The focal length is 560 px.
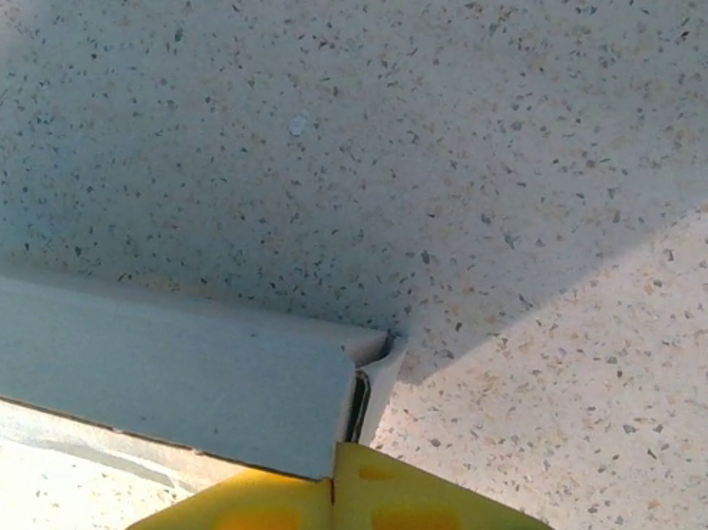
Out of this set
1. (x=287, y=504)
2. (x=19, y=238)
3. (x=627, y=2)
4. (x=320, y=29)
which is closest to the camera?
(x=287, y=504)

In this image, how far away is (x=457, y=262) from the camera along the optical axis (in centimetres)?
21.6

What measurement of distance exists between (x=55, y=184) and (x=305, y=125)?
121 mm

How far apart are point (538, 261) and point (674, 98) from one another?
0.071 meters

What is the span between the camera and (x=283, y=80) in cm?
22.2

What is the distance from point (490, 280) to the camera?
215 millimetres

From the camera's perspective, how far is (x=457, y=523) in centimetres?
6.8

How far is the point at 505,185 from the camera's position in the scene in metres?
0.210

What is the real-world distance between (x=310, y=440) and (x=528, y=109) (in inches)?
6.49

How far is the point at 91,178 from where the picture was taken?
24.4 centimetres

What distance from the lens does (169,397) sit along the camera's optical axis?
0.086m

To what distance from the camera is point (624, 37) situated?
0.197m

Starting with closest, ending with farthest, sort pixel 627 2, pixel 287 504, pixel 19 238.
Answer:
1. pixel 287 504
2. pixel 627 2
3. pixel 19 238

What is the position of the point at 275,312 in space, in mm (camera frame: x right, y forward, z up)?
(-33, 232, -20)

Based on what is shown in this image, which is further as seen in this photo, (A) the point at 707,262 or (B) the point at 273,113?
(B) the point at 273,113

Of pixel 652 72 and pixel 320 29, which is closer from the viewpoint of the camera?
pixel 652 72

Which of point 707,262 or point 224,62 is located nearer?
point 707,262

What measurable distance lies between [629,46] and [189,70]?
16.6cm

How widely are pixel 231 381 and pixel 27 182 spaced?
0.713ft

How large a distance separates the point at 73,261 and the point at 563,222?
8.23 inches

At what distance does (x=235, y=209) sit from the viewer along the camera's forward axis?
232 millimetres

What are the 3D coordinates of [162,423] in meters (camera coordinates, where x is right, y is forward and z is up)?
(-0.029, 0.083, -0.024)

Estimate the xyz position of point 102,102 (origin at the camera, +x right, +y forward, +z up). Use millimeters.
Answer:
(-110, 238, 71)
